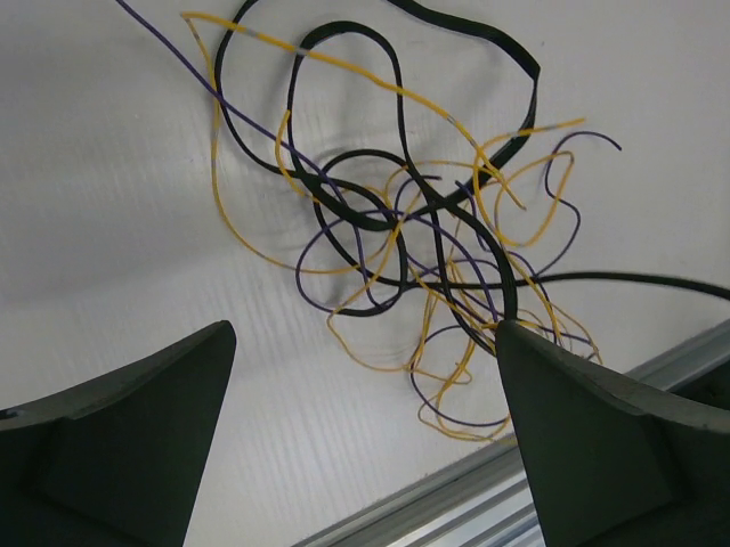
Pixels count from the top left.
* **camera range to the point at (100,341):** 20 centimetres
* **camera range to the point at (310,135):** 22 centimetres
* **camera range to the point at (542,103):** 27 centimetres
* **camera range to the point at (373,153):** 23 centimetres
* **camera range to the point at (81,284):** 19 centimetres
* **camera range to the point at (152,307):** 21 centimetres
